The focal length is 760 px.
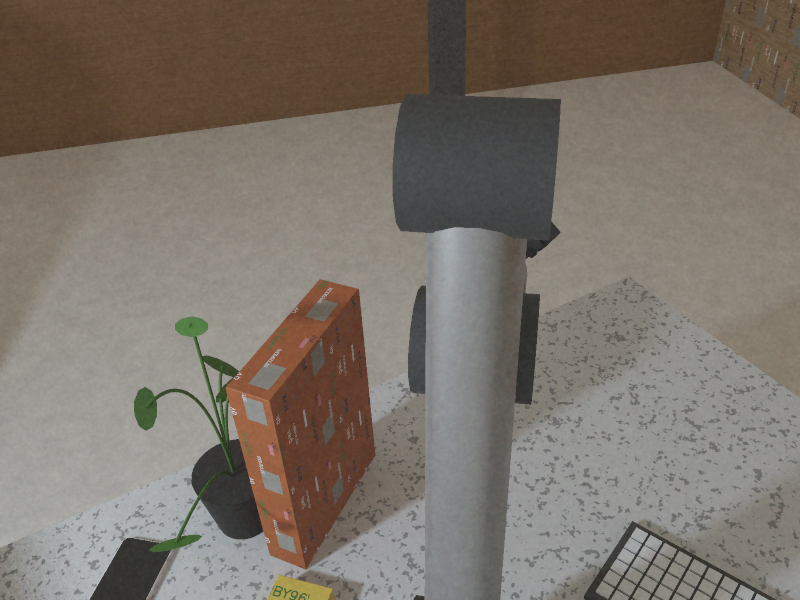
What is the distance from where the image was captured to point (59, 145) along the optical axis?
11.584 feet

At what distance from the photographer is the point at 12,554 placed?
1003 mm

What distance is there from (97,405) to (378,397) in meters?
1.334

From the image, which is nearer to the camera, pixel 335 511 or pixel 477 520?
pixel 477 520

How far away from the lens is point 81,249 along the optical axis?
2866 millimetres

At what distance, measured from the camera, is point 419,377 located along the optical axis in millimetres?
609

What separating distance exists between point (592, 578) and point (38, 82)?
129.70 inches

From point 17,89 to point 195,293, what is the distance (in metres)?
1.519

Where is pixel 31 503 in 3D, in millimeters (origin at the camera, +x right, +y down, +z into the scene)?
(-949, 524, 1948)

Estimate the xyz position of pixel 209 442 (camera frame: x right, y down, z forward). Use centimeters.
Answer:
(-52.5, 39.3, 208.3)

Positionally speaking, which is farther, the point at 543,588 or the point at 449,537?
the point at 543,588

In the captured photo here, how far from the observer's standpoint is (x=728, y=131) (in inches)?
133.08

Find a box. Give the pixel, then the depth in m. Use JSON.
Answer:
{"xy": [306, 420], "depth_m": 0.865}

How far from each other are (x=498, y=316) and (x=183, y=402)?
1847 millimetres

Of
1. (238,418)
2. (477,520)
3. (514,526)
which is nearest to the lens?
(477,520)

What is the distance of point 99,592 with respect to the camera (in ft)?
3.100

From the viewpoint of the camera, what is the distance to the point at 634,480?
1.052 metres

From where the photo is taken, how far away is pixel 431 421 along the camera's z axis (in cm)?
58.7
